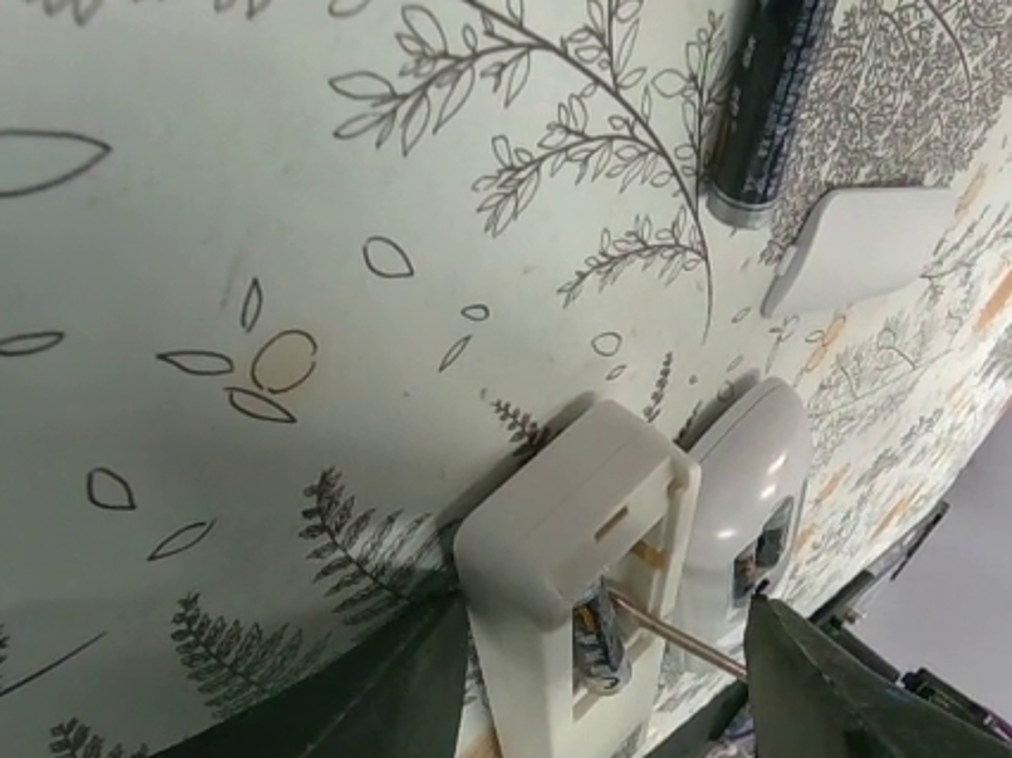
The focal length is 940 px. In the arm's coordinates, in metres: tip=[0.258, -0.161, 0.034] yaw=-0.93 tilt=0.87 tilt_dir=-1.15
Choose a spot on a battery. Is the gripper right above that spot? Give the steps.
Battery: at (787, 41)
Where the gripper would land: (587, 601)
Gap right in the picture ≈ 0.046 m
Gap up in the picture ≈ 0.072 m
Picture right, in the arm's axes = (cos(yaw), sin(yaw)) = (cos(-0.93), sin(-0.93)) = (0.598, -0.802)
Picture up, in the arm's axes = (-sin(yaw), cos(yaw)) = (0.802, 0.598)
Move = gap right * picture right + gap up * picture up = 0.046 * (0.598, -0.802) + 0.072 * (0.802, 0.598) = (0.085, 0.006) m
Goal = tip + move = (0.258, -0.161) + (0.085, 0.006) = (0.343, -0.155) m
Length of the move = sqrt(0.085^2 + 0.006^2) = 0.085 m
Lined up (within 0.02 m)? 0.085 >= 0.02, so no
